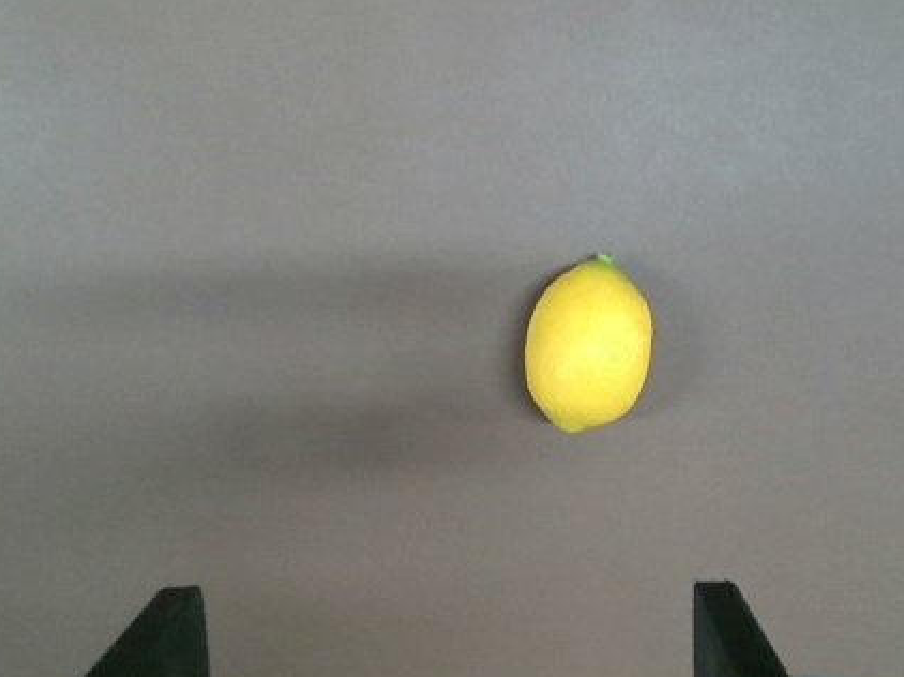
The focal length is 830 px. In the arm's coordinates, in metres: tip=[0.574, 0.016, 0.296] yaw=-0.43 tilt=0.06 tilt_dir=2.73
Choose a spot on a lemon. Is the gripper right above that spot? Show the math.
Lemon: at (590, 337)
Where the gripper would land: (513, 338)
Gap right in the image ≈ 0.039 m
Gap up in the image ≈ 0.010 m
Image right, in the arm's axes = (cos(yaw), sin(yaw)) = (cos(-0.43), sin(-0.43)) = (0.909, -0.417)
Image up, in the arm's axes = (-sin(yaw), cos(yaw)) = (0.417, 0.909)
Move = gap right * image right + gap up * image up = 0.039 * (0.909, -0.417) + 0.010 * (0.417, 0.909) = (0.040, -0.007) m
Target = tip + move = (0.574, 0.016) + (0.040, -0.007) = (0.614, 0.009) m
Distance to move = sqrt(0.040^2 + (-0.007)^2) = 0.041 m
Lined up (within 0.02 m)? 0.041 >= 0.02, so no
